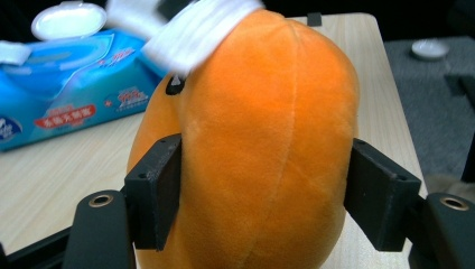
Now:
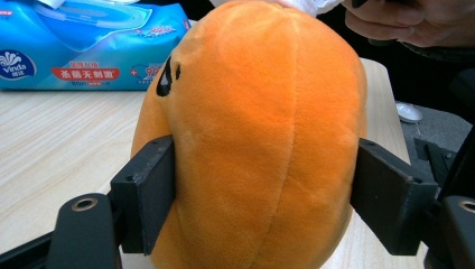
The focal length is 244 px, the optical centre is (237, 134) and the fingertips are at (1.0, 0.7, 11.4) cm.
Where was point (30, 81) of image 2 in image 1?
[21, 137]
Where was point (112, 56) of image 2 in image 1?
[83, 94]
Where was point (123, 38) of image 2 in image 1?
[86, 75]
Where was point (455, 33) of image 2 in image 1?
out of view
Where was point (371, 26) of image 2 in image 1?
out of view
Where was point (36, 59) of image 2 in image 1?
[18, 117]
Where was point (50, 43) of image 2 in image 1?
[24, 99]
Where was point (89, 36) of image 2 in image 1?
[55, 82]
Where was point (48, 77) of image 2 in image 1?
[35, 130]
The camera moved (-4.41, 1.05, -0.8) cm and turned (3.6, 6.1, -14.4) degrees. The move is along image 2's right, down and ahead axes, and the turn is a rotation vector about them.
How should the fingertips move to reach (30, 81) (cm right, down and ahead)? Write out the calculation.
Same point in image 1: (21, 137)
Lens distortion: small
Corrected for the turn = (21, 137) rotated by (-3.6, -6.1, 14.4) degrees = (-24, 90)
Parallax in x = -24 - 30 = -54 px
Pixels from centre = -24 - 237 = -261 px
Depth = (focal length * move right - pixels from centre * move ahead) / parallax = (244 * (-4.41) - (-261) * (-0.8)) / (-54) = (-1076.04 - 208.8) / (-54) = -1284.84 / (-54) = 23.8 cm
Right of the camera ≈ -20.4 cm
Down from the camera ≈ -5.3 cm
Offset = (right, down, depth) - fingertips = (-20.4, -5.3, 23.8) - (1.0, 0.7, 11.4) = (-21.4, -6.0, 12.4) cm
Between the fingers? no
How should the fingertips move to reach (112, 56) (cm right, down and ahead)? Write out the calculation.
Same point in image 1: (83, 94)
Lens distortion: small
Corrected for the turn = (83, 94) rotated by (-3.6, -6.1, 14.4) degrees = (61, 65)
Parallax in x = 61 - 112 = -51 px
Pixels from centre = 61 - 237 = -176 px
Depth = (focal length * move right - pixels from centre * move ahead) / parallax = (244 * (-4.41) - (-176) * (-0.8)) / (-51) = (-1076.04 - 140.8) / (-51) = -1216.84 / (-51) = 23.9 cm
Right of the camera = (x - centre x) * depth / focal length = (112 - 237) * 23.9 / 244 = -12.2 cm
Down from the camera = (y - centre y) * depth / focal length = (56 - 134) * 23.9 / 244 = -7.6 cm
Offset = (right, down, depth) - fingertips = (-12.2, -7.6, 23.9) - (1.0, 0.7, 11.4) = (-13.2, -8.3, 12.5) cm
Between the fingers? no
